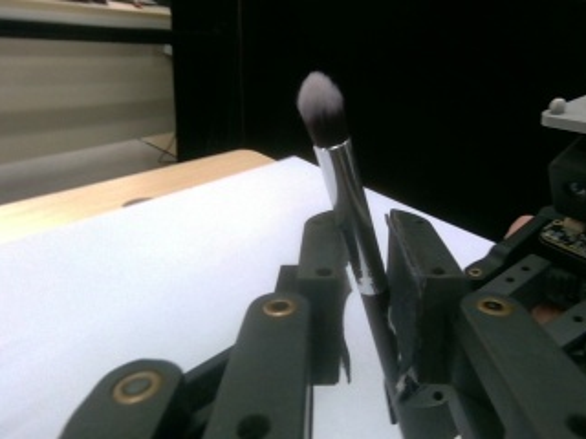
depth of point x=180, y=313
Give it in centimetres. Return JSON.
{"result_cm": 31.1}
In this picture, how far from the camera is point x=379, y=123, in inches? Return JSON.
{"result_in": 44.5}
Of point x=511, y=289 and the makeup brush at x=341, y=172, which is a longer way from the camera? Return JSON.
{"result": "point x=511, y=289"}
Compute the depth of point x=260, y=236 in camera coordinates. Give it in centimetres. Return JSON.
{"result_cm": 41.9}
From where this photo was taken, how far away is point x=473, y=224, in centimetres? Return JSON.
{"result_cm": 103.2}
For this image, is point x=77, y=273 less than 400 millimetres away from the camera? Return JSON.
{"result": true}
